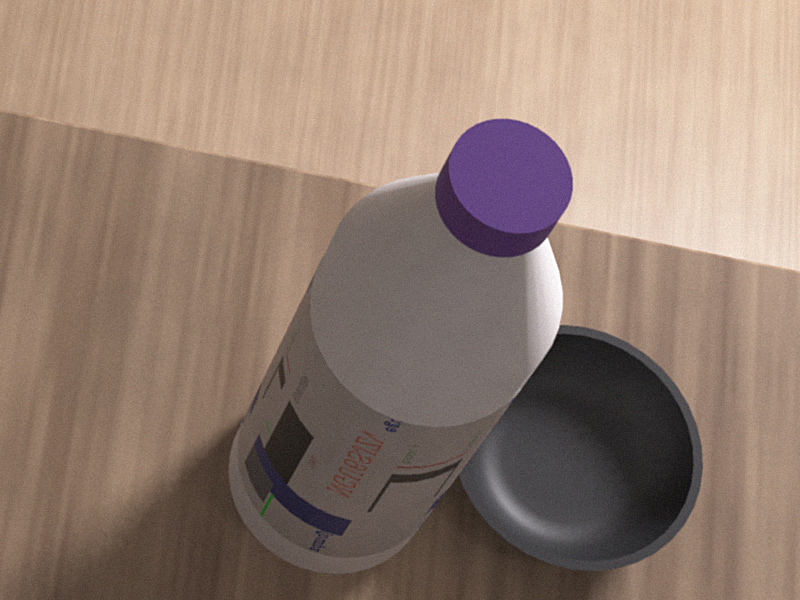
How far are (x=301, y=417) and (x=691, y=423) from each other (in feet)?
0.514

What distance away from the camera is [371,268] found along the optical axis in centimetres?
60.1

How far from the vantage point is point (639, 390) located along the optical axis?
769 millimetres

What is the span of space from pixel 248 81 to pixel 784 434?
93.3cm

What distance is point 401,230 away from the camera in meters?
0.593

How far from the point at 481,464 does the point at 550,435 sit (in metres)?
0.027

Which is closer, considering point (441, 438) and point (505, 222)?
point (505, 222)

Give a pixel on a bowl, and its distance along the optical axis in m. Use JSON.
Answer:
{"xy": [590, 457], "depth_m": 0.763}

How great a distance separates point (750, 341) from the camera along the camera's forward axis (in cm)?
79.9

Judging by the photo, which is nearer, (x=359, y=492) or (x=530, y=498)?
(x=359, y=492)

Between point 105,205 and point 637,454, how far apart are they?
183 mm

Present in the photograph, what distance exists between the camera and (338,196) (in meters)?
0.785

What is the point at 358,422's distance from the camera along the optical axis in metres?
0.634

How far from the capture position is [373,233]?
603 millimetres

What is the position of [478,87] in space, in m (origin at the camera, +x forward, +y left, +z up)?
(1.714, -0.055, 0.148)

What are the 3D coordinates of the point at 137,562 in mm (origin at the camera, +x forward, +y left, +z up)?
(717, 77, -77)

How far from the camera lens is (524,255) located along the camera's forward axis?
1.921 ft
